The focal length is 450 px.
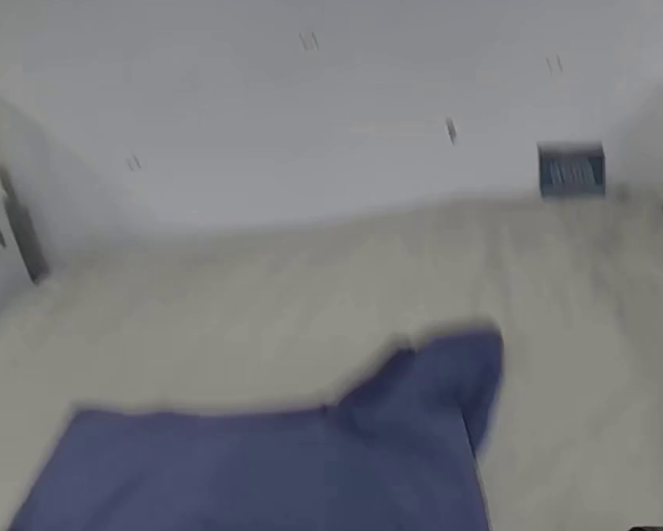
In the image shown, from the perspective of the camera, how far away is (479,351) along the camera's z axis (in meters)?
0.47

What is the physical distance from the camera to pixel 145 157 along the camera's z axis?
4.463ft

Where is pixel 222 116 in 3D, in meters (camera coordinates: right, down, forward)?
(-0.325, -0.418, 1.243)

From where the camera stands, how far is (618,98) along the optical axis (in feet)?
3.05

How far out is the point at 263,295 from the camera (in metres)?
0.81

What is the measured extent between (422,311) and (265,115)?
81.9cm

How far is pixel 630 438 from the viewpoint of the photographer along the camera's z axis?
0.32 meters

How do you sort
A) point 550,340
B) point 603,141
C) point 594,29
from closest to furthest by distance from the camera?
point 550,340 → point 594,29 → point 603,141

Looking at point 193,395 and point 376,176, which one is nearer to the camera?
point 193,395

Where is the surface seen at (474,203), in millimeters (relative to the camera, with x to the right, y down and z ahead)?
(345, -159, 1065)

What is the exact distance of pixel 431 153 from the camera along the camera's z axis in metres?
1.13

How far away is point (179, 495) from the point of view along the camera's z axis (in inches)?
16.49

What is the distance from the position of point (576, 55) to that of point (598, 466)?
3.306 feet

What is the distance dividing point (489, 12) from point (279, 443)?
1.04 m

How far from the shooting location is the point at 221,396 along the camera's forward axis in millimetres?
559

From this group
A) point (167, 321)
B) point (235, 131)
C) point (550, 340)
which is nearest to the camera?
point (550, 340)

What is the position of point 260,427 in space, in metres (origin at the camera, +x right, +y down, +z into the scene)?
(-0.087, 0.175, 0.483)

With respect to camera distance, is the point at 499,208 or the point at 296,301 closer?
the point at 296,301

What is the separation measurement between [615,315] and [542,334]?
0.11m

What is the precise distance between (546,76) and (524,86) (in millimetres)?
62

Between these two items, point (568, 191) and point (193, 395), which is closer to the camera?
point (193, 395)

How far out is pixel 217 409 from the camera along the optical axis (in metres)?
0.54

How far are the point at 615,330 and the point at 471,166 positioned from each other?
28.82 inches
